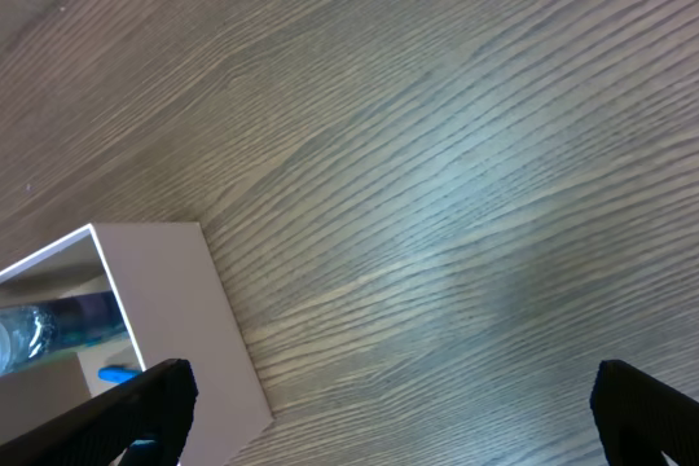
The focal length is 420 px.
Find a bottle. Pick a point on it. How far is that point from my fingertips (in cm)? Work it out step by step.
Where the fingertips would meet: pixel (386, 385), depth ≈ 9.5 cm
Bottle: pixel (30, 330), depth ≈ 29.0 cm
Forward = object depth - fingertip depth = 29.0 - 9.5 = 19.5 cm
Right of the fingertips ≈ -24.9 cm
Down from the fingertips ≈ 3.5 cm
Total distance = √(forward² + right² + down²) = √(19.5² + (-24.9)² + 3.5²) = 31.8 cm
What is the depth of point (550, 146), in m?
0.30
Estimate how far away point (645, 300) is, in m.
0.28
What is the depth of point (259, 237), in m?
0.36
